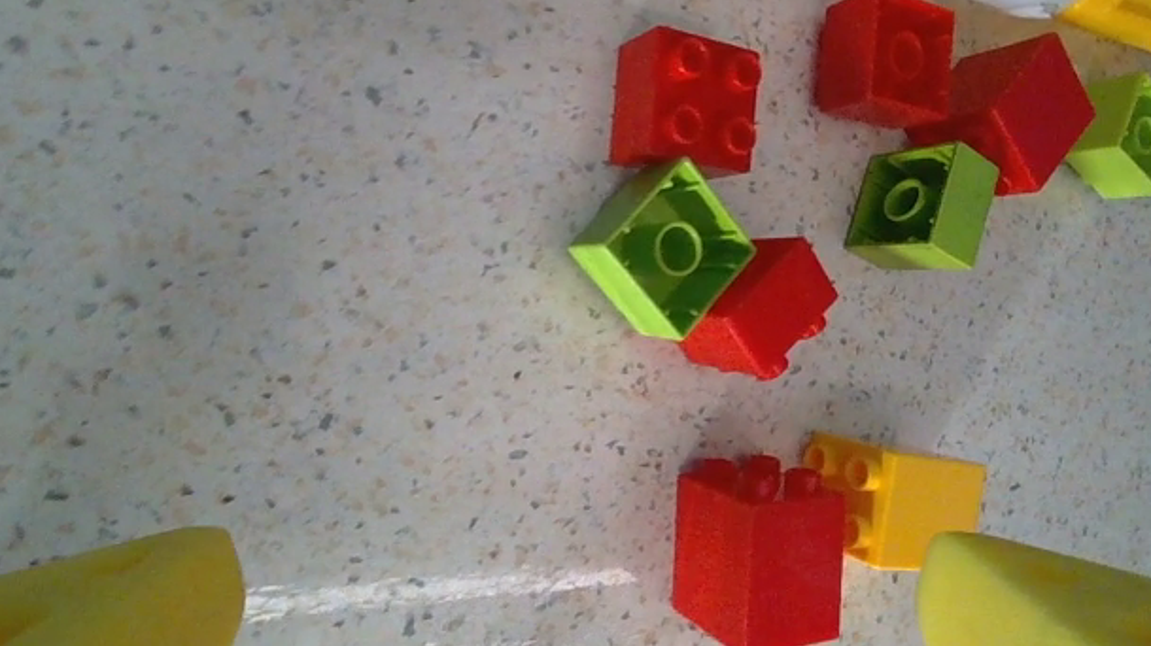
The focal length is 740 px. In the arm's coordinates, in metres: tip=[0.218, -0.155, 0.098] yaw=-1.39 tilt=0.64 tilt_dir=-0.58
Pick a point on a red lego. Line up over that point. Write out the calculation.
Red lego: pixel (758, 571)
Going straight down, the gripper lands at: (406, 436)
Error right in the image ≈ 0.078 m
Error up in the image ≈ -0.035 m
Image right, in the arm's axes = (cos(yaw), sin(yaw)) = (cos(-1.39), sin(-1.39)) = (0.180, -0.984)
Image up, in the arm's axes = (-sin(yaw), cos(yaw)) = (0.984, 0.180)
Move = error right * image right + error up * image up = 0.078 * (0.180, -0.984) + (-0.035) * (0.984, 0.180) = (-0.020, -0.083) m
Goal = tip + move = (0.218, -0.155) + (-0.020, -0.083) = (0.198, -0.238) m
Distance to move = sqrt((-0.020)^2 + (-0.083)^2) = 0.085 m
Already lined up (within 0.02 m)? 0.085 >= 0.02, so no
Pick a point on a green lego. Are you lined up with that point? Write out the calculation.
Green lego: pixel (662, 250)
Going straight down, the gripper lands at: (406, 436)
Error right in the image ≈ 0.060 m
Error up in the image ≈ 0.044 m
Image right, in the arm's axes = (cos(yaw), sin(yaw)) = (cos(-1.39), sin(-1.39)) = (0.180, -0.984)
Image up, in the arm's axes = (-sin(yaw), cos(yaw)) = (0.984, 0.180)
Move = error right * image right + error up * image up = 0.060 * (0.180, -0.984) + 0.044 * (0.984, 0.180) = (0.054, -0.051) m
Goal = tip + move = (0.218, -0.155) + (0.054, -0.051) = (0.272, -0.206) m
Distance to move = sqrt(0.054^2 + (-0.051)^2) = 0.074 m
Lined up (within 0.02 m)? 0.074 >= 0.02, so no
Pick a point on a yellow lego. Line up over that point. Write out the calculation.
Yellow lego: pixel (904, 497)
Going straight down, the gripper lands at: (406, 436)
Error right in the image ≈ 0.128 m
Error up in the image ≈ -0.023 m
Image right, in the arm's axes = (cos(yaw), sin(yaw)) = (cos(-1.39), sin(-1.39)) = (0.180, -0.984)
Image up, in the arm's axes = (-sin(yaw), cos(yaw)) = (0.984, 0.180)
Move = error right * image right + error up * image up = 0.128 * (0.180, -0.984) + (-0.023) * (0.984, 0.180) = (0.000, -0.130) m
Goal = tip + move = (0.218, -0.155) + (0.000, -0.130) = (0.218, -0.285) m
Distance to move = sqrt(0.000^2 + (-0.130)^2) = 0.130 m
Already lined up (within 0.02 m)? 0.130 >= 0.02, so no
